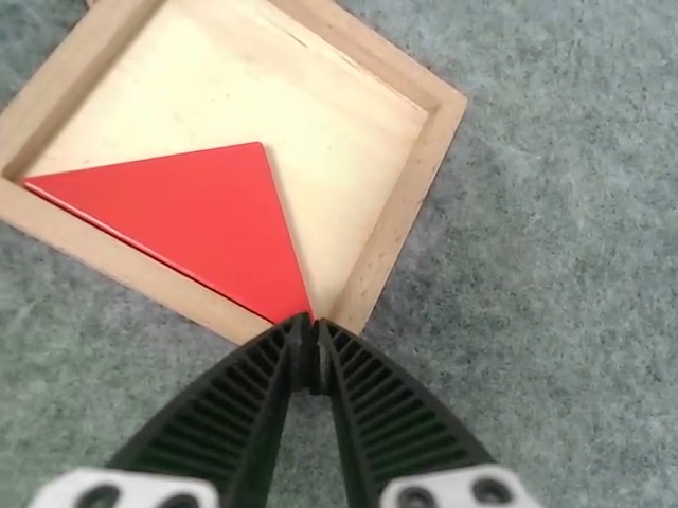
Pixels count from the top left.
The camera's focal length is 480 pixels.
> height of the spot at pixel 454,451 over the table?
Its height is 78 millimeters.
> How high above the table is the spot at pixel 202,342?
It's 0 millimeters up.
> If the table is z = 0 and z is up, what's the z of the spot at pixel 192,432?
Its height is 62 millimeters.
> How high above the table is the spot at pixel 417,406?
It's 64 millimeters up.
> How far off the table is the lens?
It's 156 millimeters up.
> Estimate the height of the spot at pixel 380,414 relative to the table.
Its height is 63 millimeters.
